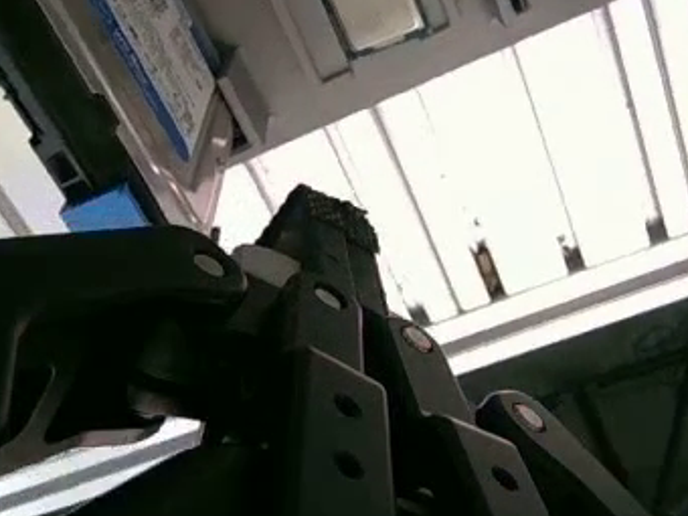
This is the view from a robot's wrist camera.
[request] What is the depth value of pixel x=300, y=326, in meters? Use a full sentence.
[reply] The z-distance from the camera to pixel x=300, y=326 is 0.113 meters.
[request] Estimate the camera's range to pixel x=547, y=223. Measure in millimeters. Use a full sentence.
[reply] Pixel x=547, y=223 appears at a camera distance of 395 millimeters.
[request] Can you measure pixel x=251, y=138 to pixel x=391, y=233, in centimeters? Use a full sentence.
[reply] A straight line from pixel x=251, y=138 to pixel x=391, y=233 would be 10.3 centimeters long.
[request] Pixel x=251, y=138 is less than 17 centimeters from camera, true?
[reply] No
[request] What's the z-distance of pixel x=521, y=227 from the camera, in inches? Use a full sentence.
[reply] The distance from the camera to pixel x=521, y=227 is 15.5 inches.
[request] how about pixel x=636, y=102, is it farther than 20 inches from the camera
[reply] No
